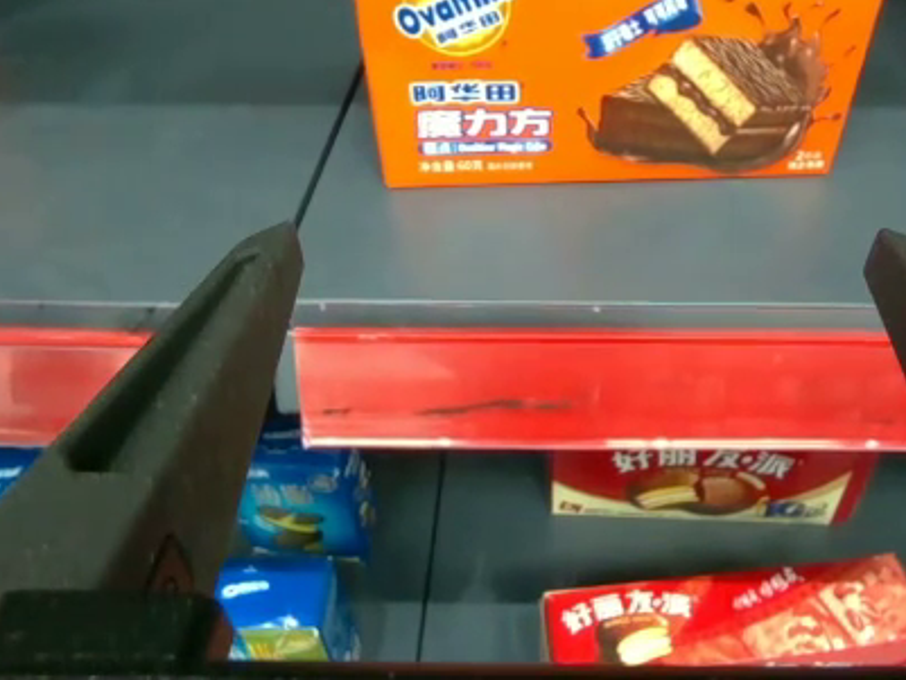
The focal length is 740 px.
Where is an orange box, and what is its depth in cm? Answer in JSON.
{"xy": [617, 25], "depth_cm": 30.1}
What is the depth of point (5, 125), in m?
0.339
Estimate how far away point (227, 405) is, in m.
0.092
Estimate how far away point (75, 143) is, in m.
0.329
